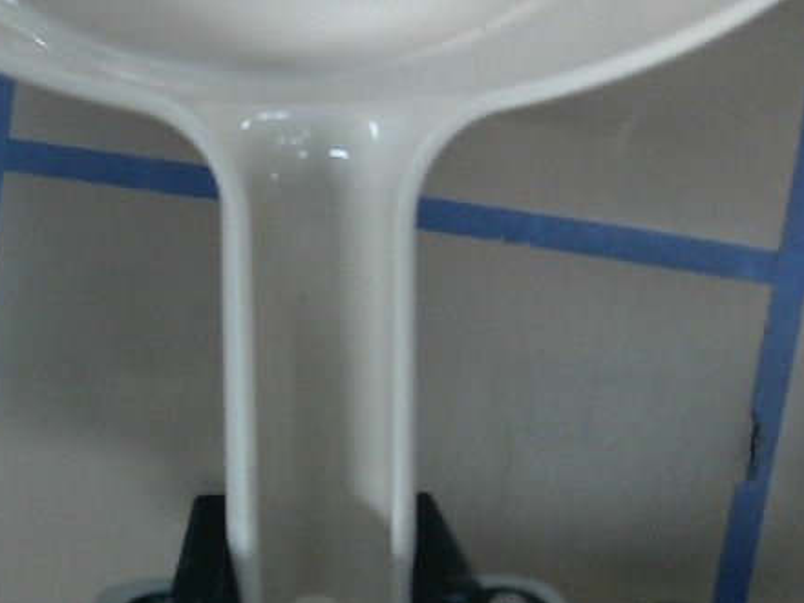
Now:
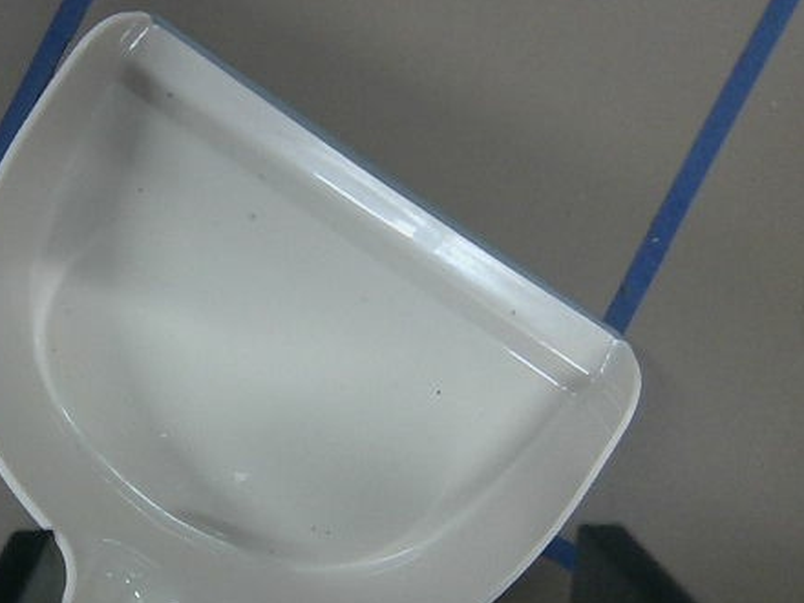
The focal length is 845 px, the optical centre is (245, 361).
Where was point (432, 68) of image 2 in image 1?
out of view
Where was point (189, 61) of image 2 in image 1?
out of view
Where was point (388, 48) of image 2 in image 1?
out of view
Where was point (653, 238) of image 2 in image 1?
out of view
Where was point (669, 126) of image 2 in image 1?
out of view
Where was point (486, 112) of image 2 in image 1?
out of view
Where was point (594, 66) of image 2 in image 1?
out of view
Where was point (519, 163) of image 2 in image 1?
out of view
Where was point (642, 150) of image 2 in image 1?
out of view
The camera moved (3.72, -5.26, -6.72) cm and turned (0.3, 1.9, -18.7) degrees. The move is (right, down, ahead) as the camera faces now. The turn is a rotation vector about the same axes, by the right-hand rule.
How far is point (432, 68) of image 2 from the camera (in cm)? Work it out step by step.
In image 1: out of view, so can't triangulate
Estimated depth ≈ 33.9 cm
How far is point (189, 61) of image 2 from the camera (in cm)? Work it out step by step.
In image 1: out of view, so can't triangulate
Estimated depth ≈ 33.0 cm
